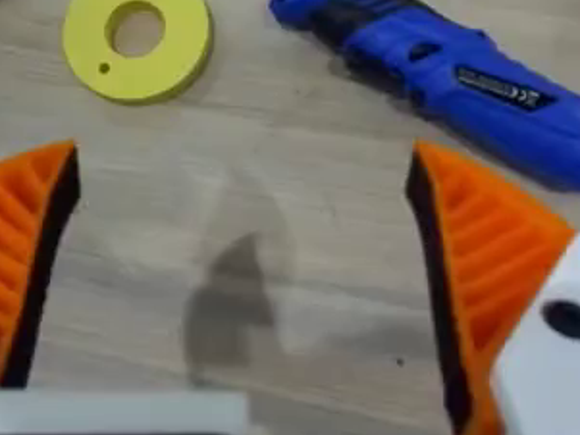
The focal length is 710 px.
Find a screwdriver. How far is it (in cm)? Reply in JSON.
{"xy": [453, 77], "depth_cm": 37.1}
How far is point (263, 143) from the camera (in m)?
0.416
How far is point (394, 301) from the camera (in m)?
0.384
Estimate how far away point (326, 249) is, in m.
0.395
